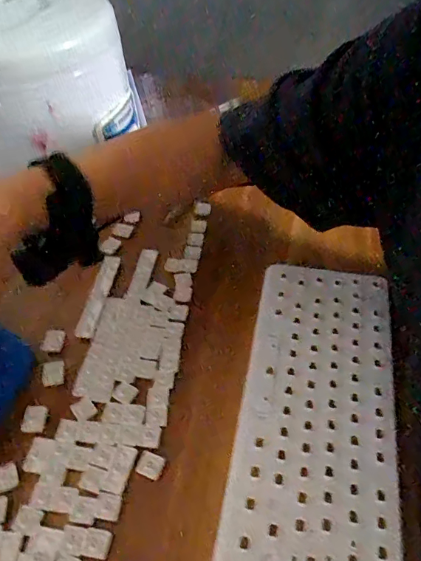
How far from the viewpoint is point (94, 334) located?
17.04 inches

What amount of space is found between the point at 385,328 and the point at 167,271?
0.235 meters

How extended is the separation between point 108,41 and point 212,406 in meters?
0.419

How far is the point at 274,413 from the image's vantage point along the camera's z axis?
0.371m

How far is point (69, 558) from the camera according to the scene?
312 millimetres

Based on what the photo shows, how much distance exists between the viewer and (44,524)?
328 millimetres

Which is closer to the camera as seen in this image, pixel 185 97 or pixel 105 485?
pixel 105 485

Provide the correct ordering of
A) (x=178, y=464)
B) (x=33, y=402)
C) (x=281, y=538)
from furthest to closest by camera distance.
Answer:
1. (x=33, y=402)
2. (x=178, y=464)
3. (x=281, y=538)

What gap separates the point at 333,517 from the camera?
1.050ft

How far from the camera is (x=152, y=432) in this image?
36.9 centimetres

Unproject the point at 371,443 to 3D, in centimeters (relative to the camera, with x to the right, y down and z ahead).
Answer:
(13.1, 13.3, 35.2)

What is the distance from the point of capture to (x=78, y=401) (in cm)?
38.8

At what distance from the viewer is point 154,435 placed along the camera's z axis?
368 millimetres

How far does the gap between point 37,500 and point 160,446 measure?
0.103 metres

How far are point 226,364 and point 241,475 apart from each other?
10.3 cm

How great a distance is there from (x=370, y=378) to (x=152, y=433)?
0.199 meters

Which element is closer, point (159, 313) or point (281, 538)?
point (281, 538)

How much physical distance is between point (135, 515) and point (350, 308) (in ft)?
0.898

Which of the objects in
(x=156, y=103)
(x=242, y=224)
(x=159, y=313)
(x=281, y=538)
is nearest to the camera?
(x=281, y=538)

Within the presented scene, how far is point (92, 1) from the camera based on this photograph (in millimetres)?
503

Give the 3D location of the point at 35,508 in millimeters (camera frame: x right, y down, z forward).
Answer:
(-137, 177, 335)

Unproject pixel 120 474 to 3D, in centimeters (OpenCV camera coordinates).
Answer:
(-7.2, 15.7, 34.8)

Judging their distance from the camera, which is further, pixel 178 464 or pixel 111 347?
pixel 111 347
